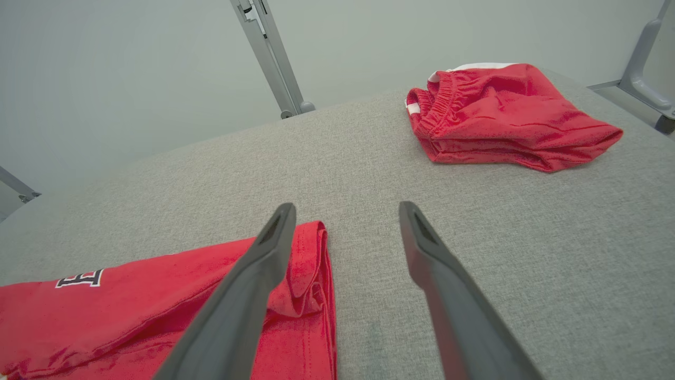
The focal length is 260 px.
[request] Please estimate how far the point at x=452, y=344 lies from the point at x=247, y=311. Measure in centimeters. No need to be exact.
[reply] Somewhere around 5 cm.
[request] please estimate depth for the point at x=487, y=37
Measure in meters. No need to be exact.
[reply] 0.65 m, roughly.
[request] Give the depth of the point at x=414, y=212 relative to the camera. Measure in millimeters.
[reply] About 98 mm from the camera.
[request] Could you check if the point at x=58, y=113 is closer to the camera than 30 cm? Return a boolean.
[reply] False
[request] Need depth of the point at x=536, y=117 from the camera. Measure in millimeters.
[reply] About 224 mm.
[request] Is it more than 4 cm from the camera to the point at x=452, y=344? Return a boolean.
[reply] True
